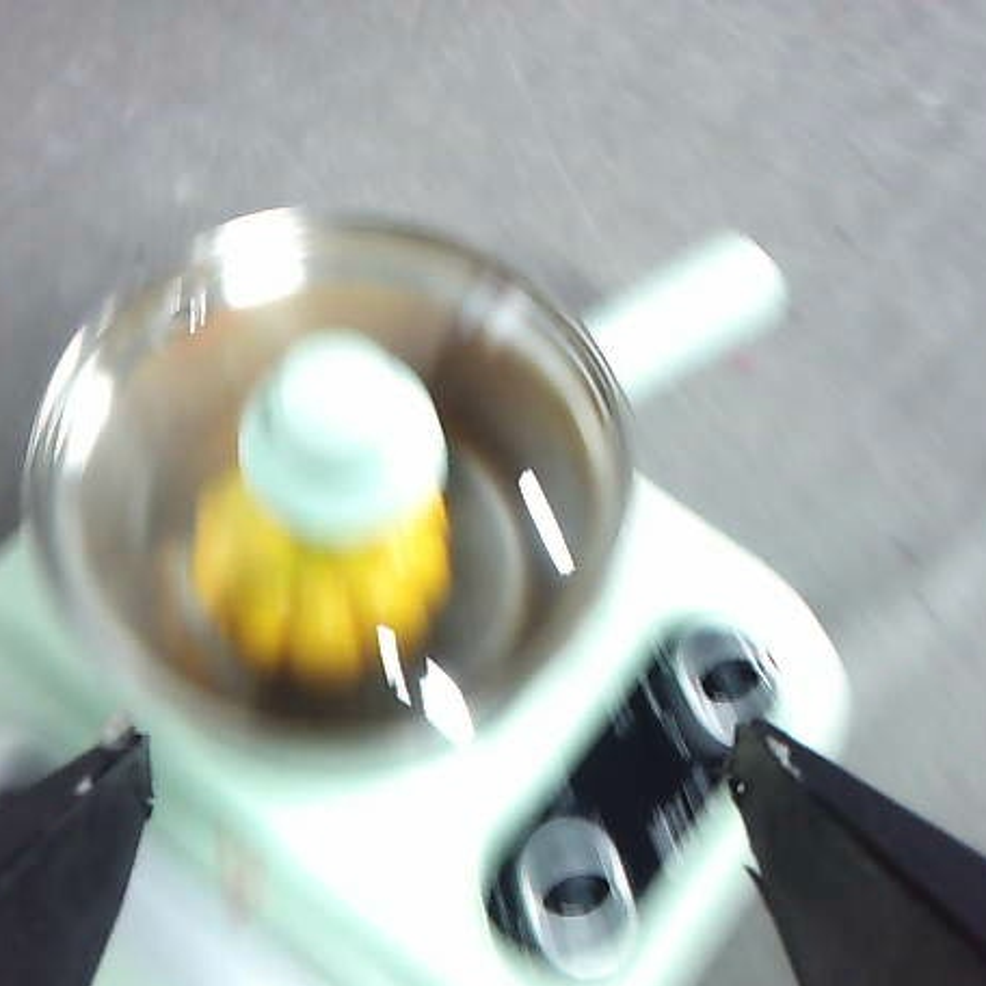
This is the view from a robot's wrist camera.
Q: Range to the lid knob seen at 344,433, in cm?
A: Estimated at 21.7 centimetres.
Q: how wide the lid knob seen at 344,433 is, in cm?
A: 4.6 centimetres wide.
